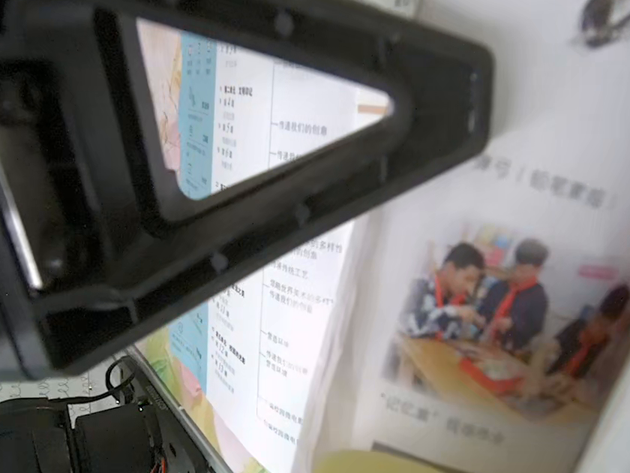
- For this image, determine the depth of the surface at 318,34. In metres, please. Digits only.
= 0.087
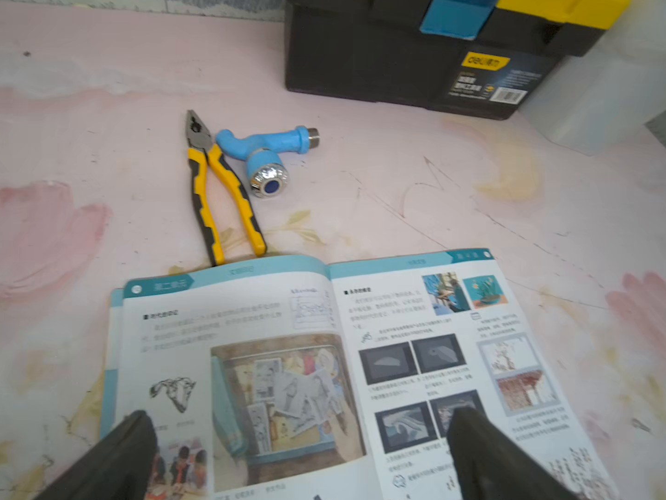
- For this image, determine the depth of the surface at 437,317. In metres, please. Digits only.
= 0.292
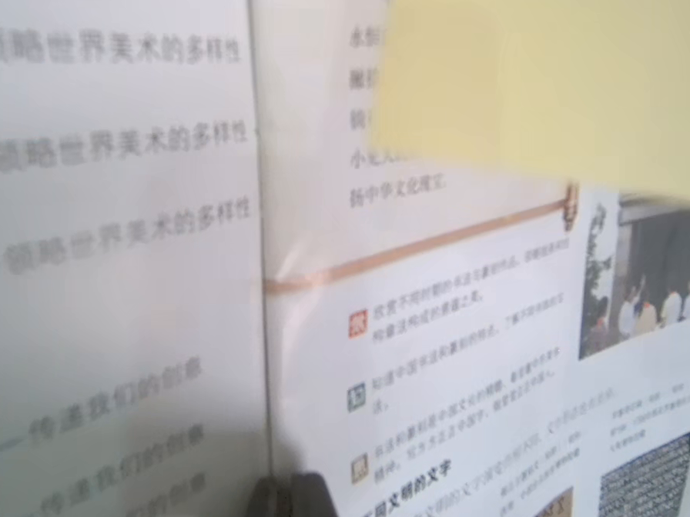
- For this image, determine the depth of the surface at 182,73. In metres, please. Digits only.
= 0.069
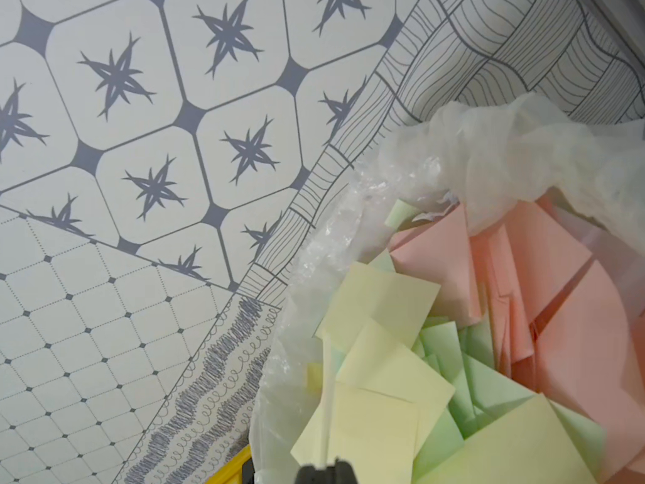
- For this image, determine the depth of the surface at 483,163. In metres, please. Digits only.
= 0.168
